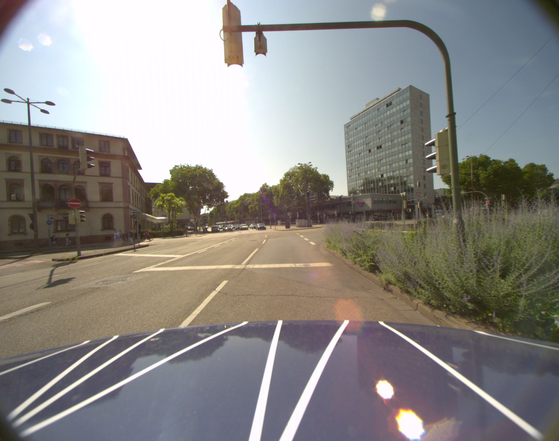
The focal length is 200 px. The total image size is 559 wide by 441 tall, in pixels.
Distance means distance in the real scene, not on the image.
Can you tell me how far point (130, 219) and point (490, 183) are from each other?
97993mm

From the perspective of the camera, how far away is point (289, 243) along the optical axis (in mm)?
14529

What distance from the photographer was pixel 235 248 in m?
12.8

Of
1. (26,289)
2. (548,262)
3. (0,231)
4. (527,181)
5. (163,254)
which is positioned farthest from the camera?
(527,181)

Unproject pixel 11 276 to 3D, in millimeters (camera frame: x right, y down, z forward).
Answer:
(-11930, 2391, 8691)

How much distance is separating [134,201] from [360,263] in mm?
42102

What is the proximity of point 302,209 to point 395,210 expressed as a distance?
1274 inches

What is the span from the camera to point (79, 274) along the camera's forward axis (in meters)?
8.03

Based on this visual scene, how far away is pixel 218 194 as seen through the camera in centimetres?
5685

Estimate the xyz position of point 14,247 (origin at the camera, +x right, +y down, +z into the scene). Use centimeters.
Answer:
(-3354, 313, 2479)

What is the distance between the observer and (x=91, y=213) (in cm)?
2826

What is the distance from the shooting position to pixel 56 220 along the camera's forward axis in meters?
26.5

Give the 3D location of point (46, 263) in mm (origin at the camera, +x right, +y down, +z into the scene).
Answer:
(-14523, 2517, 12187)

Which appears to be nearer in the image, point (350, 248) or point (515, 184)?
point (350, 248)

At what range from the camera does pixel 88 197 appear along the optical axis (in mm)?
28193

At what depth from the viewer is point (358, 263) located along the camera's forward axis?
20.2 ft

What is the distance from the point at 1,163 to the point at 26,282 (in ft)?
106

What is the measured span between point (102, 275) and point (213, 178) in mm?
51696

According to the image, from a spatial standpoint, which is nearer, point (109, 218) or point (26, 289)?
point (26, 289)

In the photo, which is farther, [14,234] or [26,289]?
[14,234]

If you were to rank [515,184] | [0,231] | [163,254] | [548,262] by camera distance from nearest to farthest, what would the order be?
[548,262], [163,254], [0,231], [515,184]

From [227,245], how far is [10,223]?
31.4 metres

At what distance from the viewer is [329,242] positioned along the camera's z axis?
974 cm
